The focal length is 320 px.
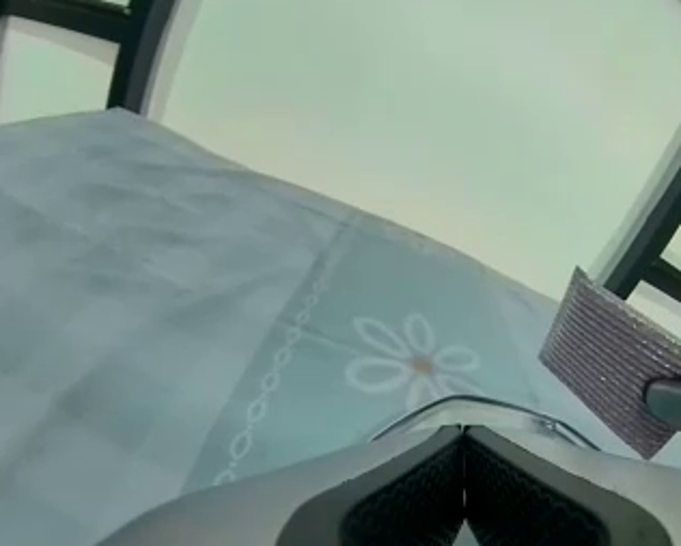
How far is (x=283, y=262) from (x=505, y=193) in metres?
0.747

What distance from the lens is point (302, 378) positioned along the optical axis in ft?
0.835

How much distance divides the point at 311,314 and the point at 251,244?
0.123m

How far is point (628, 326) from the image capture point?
0.498 ft

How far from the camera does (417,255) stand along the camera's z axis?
538mm

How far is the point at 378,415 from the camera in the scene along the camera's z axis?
0.795 feet

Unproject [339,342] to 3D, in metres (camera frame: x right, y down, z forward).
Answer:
(-0.002, 0.063, 0.303)

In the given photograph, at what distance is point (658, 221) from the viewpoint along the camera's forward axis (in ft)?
2.234

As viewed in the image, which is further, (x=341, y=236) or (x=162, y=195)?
(x=341, y=236)

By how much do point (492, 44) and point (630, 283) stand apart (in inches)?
34.72

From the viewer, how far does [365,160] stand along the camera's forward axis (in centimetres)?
90.9

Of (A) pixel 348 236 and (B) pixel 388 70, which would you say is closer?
(A) pixel 348 236

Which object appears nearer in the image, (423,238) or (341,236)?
(341,236)

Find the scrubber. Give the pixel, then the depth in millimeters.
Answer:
(623, 357), 155 millimeters

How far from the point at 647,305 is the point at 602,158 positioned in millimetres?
631

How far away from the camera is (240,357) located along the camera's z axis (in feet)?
0.835

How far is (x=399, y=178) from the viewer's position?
908 mm

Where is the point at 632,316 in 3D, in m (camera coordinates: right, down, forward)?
(0.181, 0.030, 0.150)
